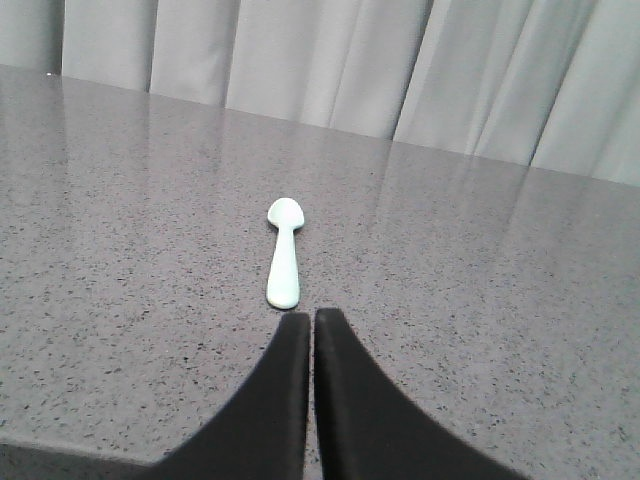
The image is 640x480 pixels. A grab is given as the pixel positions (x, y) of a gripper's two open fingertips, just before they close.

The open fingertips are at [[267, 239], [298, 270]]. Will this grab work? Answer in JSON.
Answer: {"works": false, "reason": "slips"}

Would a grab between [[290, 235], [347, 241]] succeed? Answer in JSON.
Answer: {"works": false, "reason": "finger_hits_object"}

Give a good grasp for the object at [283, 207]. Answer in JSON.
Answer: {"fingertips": [[262, 247], [304, 253]]}

